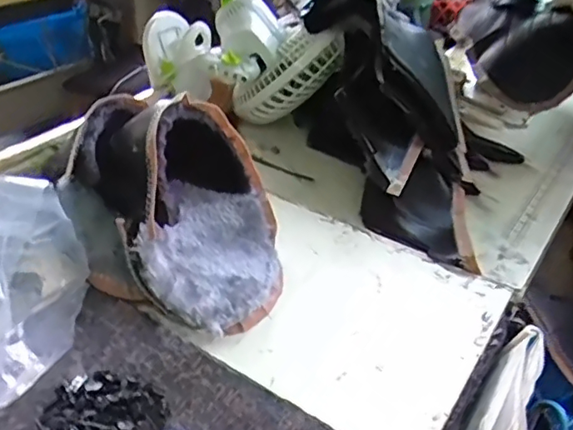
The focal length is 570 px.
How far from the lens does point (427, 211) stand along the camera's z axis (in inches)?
27.93

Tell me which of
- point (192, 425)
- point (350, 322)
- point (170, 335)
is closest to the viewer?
point (192, 425)

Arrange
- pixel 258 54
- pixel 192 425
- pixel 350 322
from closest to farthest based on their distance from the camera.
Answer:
pixel 192 425 → pixel 350 322 → pixel 258 54

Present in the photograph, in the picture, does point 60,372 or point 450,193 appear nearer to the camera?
point 60,372

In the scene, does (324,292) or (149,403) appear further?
(324,292)

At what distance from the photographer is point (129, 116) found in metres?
0.661

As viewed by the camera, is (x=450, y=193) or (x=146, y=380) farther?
(x=450, y=193)

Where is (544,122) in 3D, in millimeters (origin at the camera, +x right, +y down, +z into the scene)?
(453, -162, 989)

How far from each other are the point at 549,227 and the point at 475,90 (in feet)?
1.469

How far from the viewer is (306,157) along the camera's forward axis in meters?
0.870

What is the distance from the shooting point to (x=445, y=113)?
75.6 cm

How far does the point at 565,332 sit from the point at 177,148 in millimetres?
588

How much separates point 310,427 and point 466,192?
447 mm

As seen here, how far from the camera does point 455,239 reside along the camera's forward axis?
0.679m

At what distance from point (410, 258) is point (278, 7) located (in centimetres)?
56.0

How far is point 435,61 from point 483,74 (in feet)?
0.800

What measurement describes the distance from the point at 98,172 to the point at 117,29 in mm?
1877

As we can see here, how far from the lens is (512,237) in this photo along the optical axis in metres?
0.715

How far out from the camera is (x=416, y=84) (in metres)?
0.747

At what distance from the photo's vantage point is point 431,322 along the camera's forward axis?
0.565 metres

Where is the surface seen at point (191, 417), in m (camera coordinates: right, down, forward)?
(-0.073, 0.157, 0.440)

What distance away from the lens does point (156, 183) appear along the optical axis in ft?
1.729

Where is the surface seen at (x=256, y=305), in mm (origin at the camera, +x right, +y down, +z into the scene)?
(-28, 87, 550)
